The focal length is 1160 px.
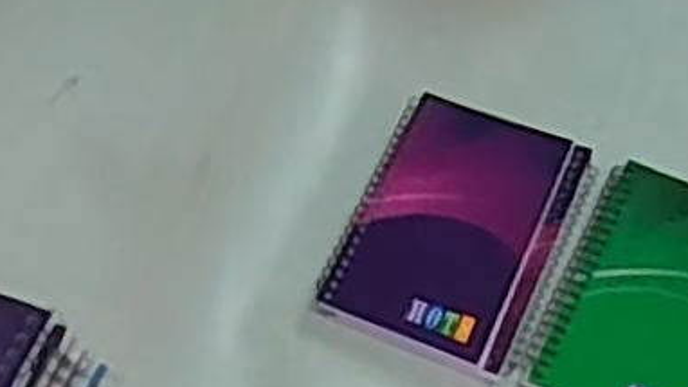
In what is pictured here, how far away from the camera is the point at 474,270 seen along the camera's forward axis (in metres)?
0.554

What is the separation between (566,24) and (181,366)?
28.9 cm

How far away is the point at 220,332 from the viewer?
1.814 ft

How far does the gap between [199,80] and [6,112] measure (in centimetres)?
11.1

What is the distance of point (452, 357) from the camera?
53.5 centimetres

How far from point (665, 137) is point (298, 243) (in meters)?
0.196

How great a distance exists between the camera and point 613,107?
61.4cm

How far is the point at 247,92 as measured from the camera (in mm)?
640

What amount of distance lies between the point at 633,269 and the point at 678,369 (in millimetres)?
55

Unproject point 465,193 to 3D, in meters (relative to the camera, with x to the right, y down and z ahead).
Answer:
(0.060, 0.000, 0.578)

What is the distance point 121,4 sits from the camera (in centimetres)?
71.1

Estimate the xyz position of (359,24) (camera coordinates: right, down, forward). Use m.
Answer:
(0.009, -0.096, 0.665)

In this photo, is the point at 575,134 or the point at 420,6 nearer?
the point at 575,134

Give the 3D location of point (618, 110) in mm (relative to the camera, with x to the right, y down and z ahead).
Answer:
(143, -43, 611)

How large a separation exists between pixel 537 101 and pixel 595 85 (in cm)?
3.3

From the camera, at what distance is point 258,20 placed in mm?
675

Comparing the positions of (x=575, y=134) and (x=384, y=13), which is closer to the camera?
(x=575, y=134)

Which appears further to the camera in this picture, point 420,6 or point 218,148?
point 420,6

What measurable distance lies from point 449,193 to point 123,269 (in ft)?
0.542

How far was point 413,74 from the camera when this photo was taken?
0.641 meters

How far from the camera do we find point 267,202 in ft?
1.932
